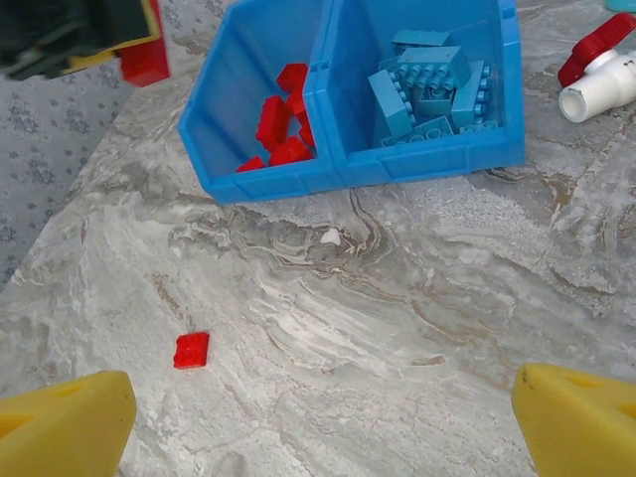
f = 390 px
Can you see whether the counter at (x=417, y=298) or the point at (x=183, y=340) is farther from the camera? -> The point at (x=183, y=340) is deeper.
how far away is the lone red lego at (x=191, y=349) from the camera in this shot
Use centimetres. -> 37.2 centimetres, roughly.
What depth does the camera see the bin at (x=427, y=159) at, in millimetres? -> Maybe 322 millimetres.
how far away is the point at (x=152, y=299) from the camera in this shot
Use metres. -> That's 0.443 metres.
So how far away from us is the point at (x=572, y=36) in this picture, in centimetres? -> 37.9 centimetres or so.
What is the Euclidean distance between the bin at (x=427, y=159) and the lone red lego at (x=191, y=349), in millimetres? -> They're about 279 millimetres apart.
